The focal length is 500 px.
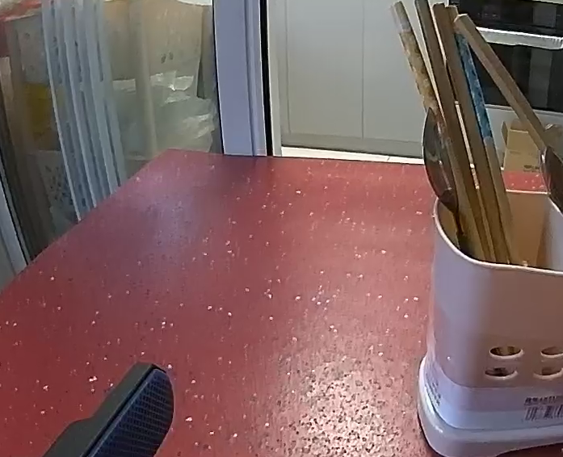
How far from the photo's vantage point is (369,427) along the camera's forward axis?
0.27 meters

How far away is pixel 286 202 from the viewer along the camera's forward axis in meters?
0.55

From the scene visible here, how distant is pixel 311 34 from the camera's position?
2.02m

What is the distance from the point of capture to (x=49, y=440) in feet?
0.91

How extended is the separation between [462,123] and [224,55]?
47.6 cm

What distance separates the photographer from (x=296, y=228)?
494 mm

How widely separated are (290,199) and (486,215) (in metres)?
0.33

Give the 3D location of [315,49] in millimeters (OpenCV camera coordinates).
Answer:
(127, -766, 2042)

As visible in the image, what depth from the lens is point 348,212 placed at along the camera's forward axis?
0.51m

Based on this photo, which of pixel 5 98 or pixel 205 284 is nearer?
pixel 205 284

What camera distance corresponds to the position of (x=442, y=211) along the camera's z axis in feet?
0.74

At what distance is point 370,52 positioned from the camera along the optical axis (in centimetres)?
194.9

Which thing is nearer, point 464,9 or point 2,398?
point 2,398

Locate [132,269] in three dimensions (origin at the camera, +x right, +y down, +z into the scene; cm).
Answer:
(-14.0, 3.7, 44.8)

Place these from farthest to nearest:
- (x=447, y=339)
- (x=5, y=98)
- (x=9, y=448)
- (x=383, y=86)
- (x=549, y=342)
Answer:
(x=383, y=86) → (x=5, y=98) → (x=9, y=448) → (x=447, y=339) → (x=549, y=342)

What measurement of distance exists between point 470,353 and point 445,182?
8.2 centimetres

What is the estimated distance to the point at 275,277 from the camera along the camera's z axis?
420 mm

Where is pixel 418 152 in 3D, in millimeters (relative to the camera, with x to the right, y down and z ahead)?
(584, -330, 2062)

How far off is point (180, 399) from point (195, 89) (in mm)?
639

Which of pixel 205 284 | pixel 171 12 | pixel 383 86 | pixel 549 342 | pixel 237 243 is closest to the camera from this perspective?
pixel 549 342

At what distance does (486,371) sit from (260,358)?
0.17 metres

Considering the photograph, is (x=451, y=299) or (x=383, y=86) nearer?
(x=451, y=299)

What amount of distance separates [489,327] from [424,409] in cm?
8.6
